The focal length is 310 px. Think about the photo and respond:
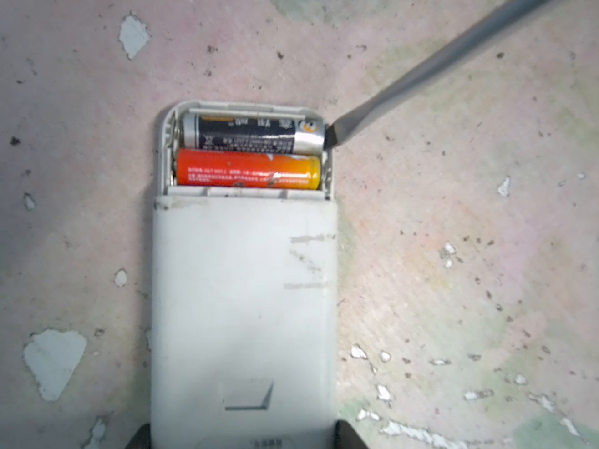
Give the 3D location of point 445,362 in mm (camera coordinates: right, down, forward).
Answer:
(50, 46, 115)

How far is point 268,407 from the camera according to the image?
0.270 ft

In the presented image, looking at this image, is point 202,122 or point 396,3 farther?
point 396,3

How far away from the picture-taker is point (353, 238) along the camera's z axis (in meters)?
0.110

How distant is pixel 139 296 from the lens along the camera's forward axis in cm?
8.9

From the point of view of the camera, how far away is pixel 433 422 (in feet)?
0.364

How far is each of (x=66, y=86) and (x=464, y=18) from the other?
0.457 ft

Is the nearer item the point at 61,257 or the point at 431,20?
the point at 61,257

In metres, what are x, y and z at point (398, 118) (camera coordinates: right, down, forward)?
(0.033, -0.034, 0.120)

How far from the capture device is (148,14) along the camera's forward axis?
100 millimetres

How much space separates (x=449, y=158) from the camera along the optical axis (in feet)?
0.405

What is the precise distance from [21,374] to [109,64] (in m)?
0.096

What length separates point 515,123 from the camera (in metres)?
0.132

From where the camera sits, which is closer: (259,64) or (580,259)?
(259,64)

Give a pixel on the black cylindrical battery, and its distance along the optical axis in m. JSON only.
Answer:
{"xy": [252, 132], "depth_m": 0.101}

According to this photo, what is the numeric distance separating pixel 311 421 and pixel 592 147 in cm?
13.9

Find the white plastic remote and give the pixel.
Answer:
[243, 290]

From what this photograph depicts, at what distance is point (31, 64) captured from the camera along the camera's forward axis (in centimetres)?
8.8
